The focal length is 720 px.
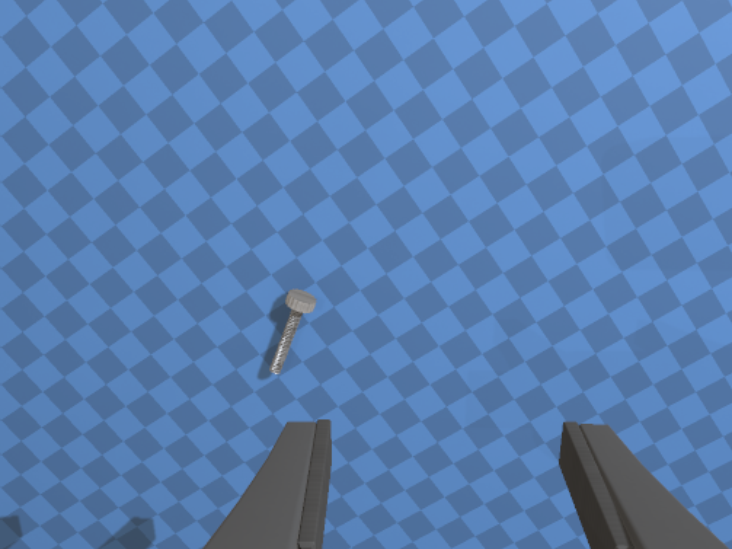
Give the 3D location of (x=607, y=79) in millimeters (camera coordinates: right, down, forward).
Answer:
(70, -57, 211)

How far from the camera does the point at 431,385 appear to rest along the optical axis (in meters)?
0.25

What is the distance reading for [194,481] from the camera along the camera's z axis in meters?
0.27

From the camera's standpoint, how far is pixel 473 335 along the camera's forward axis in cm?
24.1

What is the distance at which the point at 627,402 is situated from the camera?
0.25 m

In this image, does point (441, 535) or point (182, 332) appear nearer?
point (182, 332)

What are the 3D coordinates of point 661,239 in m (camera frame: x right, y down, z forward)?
(0.093, -0.011, 0.227)

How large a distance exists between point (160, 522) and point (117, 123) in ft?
0.49

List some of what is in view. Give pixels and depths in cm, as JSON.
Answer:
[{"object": "bolt", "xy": [299, 307], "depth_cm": 23.0}]

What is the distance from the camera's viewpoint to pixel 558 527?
0.27m

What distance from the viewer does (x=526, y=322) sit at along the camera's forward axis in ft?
0.78

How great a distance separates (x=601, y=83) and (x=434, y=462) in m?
0.14

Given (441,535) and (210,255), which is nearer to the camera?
(210,255)

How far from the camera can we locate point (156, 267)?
237 mm

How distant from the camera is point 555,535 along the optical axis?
0.27 metres

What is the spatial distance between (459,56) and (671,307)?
0.11 meters
